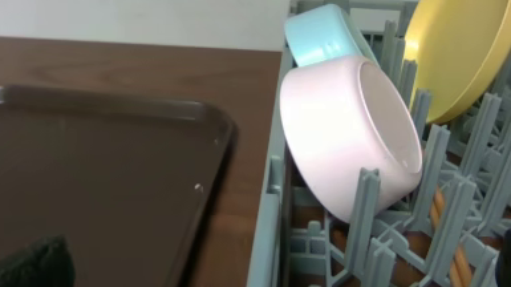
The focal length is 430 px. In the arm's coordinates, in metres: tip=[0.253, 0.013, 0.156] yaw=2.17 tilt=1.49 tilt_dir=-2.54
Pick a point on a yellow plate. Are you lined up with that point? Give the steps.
Yellow plate: pixel (470, 9)
Where the gripper would land if it went straight down: below the picture
Gap right in the picture ~ 0.180 m
Gap up in the picture ~ 0.333 m
Picture right, in the arm's axes = (cos(yaw), sin(yaw)) = (cos(2.17), sin(2.17)) = (-0.564, 0.826)
Picture up, in the arm's axes = (-sin(yaw), cos(yaw)) = (-0.826, -0.564)
Move = gap right * picture right + gap up * picture up = 0.180 * (-0.564, 0.826) + 0.333 * (-0.826, -0.564) = (-0.377, -0.039) m
Goal = tip + move = (0.253, 0.013) + (-0.377, -0.039) = (-0.124, -0.026) m
Distance to move = sqrt((-0.377)**2 + (-0.039)**2) = 0.379 m
Lined up (within 0.02 m)? 0.379 >= 0.02, so no
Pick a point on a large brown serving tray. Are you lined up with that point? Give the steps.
Large brown serving tray: pixel (31, 162)
Where the gripper would land if it went straight down: below the picture
Gap right in the picture ~ -0.219 m
Gap up in the picture ~ 0.244 m
Picture right, in the arm's axes = (cos(yaw), sin(yaw)) = (cos(2.17), sin(2.17)) = (-0.564, 0.826)
Picture up, in the arm's axes = (-sin(yaw), cos(yaw)) = (-0.826, -0.564)
Move = gap right * picture right + gap up * picture up = -0.219 * (-0.564, 0.826) + 0.244 * (-0.826, -0.564) = (-0.078, -0.319) m
Goal = tip + move = (0.253, 0.013) + (-0.078, -0.319) = (0.175, -0.306) m
Distance to move = sqrt((-0.078)**2 + (-0.319)**2) = 0.328 m
Lined up (within 0.02 m)? 0.328 >= 0.02, so no
